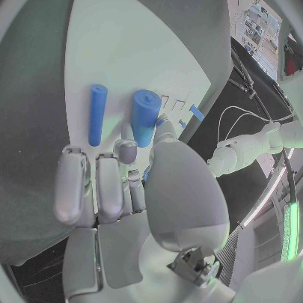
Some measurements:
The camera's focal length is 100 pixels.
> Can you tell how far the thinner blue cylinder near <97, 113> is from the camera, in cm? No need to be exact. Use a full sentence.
Measured from the camera, the thinner blue cylinder near <97, 113> is 8 centimetres away.
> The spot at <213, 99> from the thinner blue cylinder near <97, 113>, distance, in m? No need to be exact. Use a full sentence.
The distance from the spot at <213, 99> to the thinner blue cylinder near <97, 113> is 0.64 metres.
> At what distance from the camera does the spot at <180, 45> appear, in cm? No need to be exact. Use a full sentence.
The camera sees the spot at <180, 45> at a depth of 10 centimetres.
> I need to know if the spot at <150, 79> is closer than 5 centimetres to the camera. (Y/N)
N
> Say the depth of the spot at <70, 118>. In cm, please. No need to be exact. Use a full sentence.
The spot at <70, 118> is at a depth of 7 centimetres.
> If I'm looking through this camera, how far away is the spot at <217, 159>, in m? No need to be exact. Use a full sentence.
Looking through the camera, the spot at <217, 159> is about 0.35 metres away.
